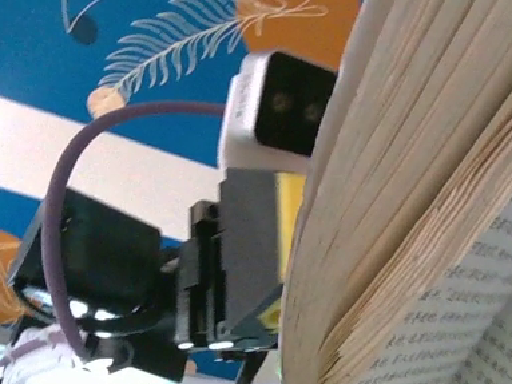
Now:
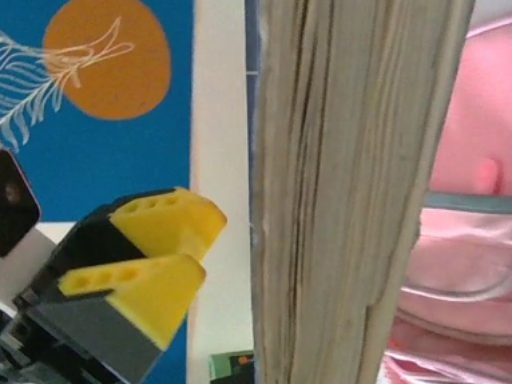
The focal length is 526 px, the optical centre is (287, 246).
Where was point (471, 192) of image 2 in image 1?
out of view
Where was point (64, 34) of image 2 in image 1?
out of view
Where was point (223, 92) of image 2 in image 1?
hidden
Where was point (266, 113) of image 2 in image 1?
moved
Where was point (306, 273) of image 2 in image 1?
moved
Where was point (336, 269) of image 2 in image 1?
moved
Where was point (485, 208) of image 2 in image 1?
out of view
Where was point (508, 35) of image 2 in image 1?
out of view
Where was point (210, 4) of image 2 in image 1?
out of view
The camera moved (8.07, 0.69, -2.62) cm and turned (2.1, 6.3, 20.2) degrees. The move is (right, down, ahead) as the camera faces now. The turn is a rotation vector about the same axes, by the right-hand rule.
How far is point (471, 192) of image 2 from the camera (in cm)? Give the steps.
In image 1: out of view, so can't triangulate
Estimated depth ~ 27.8 cm
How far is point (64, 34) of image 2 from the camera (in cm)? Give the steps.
In image 1: out of view, so can't triangulate
Estimated depth ~ 65.7 cm
